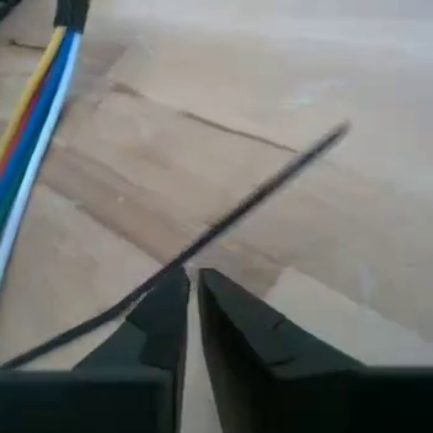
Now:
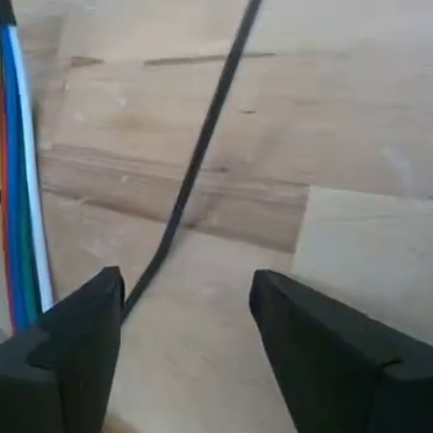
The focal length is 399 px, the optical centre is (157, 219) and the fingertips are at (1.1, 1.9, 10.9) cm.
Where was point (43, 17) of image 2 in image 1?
[105, 40]
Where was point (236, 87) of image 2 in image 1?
[257, 165]
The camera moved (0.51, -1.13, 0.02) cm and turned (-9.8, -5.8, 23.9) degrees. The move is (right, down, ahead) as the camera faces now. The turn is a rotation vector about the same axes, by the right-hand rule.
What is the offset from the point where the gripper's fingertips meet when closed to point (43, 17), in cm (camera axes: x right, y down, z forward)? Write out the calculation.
In image 1: (105, 40)
Lens distortion: small
With the camera's turn undone = (105, 40) rotated by (9.8, 5.8, -23.9) degrees = (54, -11)
Parallax in y = -11 - 17 = -28 px
Pixels from centre = -11 - 219 = -230 px
Depth = (focal length · move down - pixels from centre · move ahead) / parallax = (399 · (-1.13) - (-230) · 0.02) / (-28) = (-450.87 - (-4.6)) / (-28) = -446.27 / (-28) = 15.9 cm
Right of the camera = (x - centre x) · depth / focal length = (43 - 157) · 15.9 / 399 = -4.5 cm
Down from the camera = (y - centre y) · depth / focal length = (17 - 219) · 15.9 / 399 = -8.0 cm
From the fingertips = (right, down, depth) - fingertips = (-4.5, -8.0, 15.9) - (1.1, 1.9, 10.9) = (-5.6, -9.9, 5.0) cm
If I closed now, would that point be between the fingertips? no
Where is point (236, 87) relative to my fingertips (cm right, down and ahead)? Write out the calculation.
In image 1: (257, 165)
Lens distortion: small
With the camera's turn undone = (257, 165) rotated by (9.8, 5.8, -23.9) degrees = (258, 44)
Parallax in y = 44 - 87 = -43 px
Pixels from centre = 44 - 219 = -175 px
Depth = (focal length · move down - pixels from centre · move ahead) / parallax = (399 · (-1.13) - (-175) · 0.02) / (-43) = (-450.87 - (-3.5)) / (-43) = -447.37 / (-43) = 10.4 cm
Right of the camera = (x - centre x) · depth / focal length = (236 - 157) · 10.4 / 399 = 2.1 cm
Down from the camera = (y - centre y) · depth / focal length = (87 - 219) · 10.4 / 399 = -3.4 cm
From the fingertips = (right, down, depth) - fingertips = (2.1, -3.4, 10.4) - (1.1, 1.9, 10.9) = (1.0, -5.3, -0.5) cm
If I closed now, would that point be between the fingertips? no
